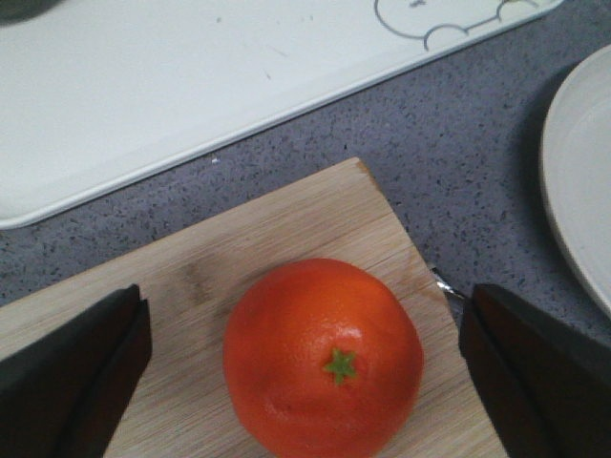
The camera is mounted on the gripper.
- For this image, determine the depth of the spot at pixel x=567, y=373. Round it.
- Approximately 7 cm.
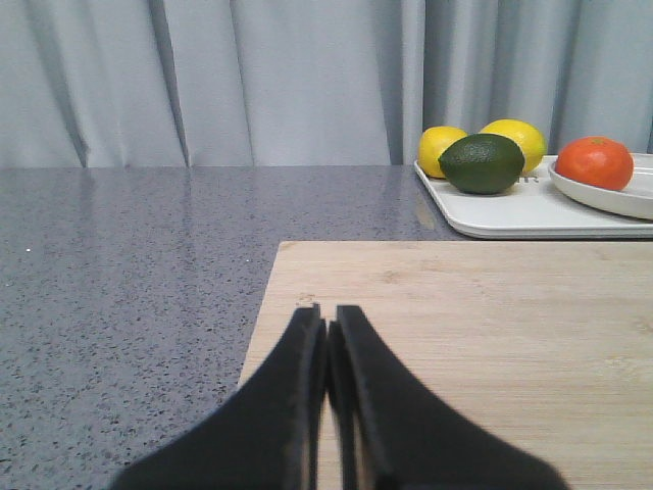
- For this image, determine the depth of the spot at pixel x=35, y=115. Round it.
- Approximately 67 cm.
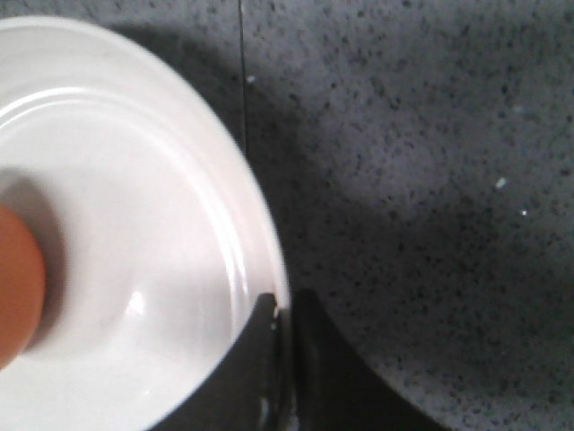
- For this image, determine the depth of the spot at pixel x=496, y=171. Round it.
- Approximately 15 cm.
